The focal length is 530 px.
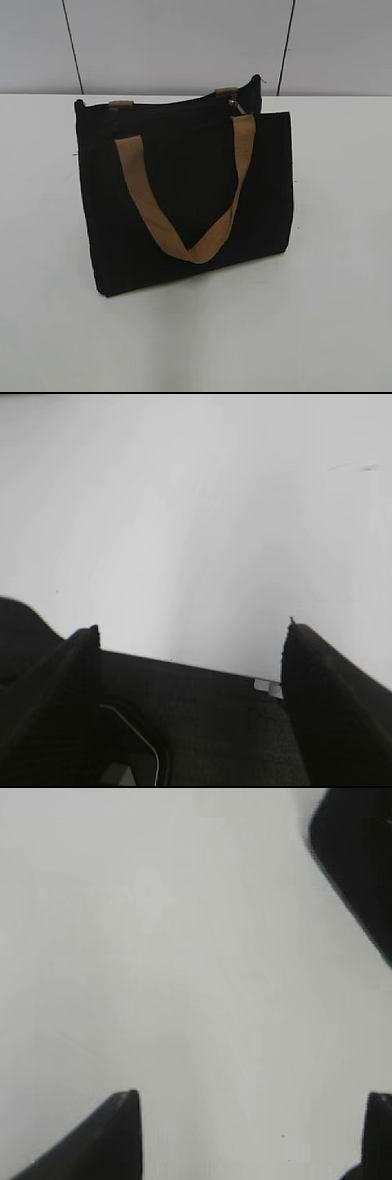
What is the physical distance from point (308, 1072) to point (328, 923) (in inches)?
4.60

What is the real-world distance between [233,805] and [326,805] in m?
0.081

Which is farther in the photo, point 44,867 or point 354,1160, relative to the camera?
point 44,867

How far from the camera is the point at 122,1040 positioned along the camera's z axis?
0.325m

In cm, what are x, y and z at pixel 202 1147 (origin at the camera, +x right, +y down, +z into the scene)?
(0.4, 9.0, 29.4)

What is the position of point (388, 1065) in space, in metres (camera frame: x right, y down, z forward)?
(0.119, 0.051, 0.322)

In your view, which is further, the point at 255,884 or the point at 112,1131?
the point at 255,884

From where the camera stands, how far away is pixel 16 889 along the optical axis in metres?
0.377

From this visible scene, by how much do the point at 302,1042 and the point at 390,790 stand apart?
0.165m

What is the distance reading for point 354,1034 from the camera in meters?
0.332

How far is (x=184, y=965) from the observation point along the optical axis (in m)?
0.353

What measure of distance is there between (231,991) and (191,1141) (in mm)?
99

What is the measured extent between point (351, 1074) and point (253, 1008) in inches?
2.89

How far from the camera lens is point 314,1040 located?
1.079ft

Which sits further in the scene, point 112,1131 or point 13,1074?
point 13,1074

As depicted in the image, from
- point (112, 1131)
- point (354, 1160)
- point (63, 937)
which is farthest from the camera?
point (63, 937)

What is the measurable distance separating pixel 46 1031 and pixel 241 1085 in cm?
12.1

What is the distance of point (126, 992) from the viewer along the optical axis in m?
0.341

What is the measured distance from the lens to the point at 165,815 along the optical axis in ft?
1.383

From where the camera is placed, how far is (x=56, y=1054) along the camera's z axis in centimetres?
31.9

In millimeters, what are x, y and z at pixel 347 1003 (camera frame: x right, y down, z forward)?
(100, 13, 343)

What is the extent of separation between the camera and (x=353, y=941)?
369 mm

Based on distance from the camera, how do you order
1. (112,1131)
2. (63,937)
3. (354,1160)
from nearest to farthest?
(112,1131)
(354,1160)
(63,937)
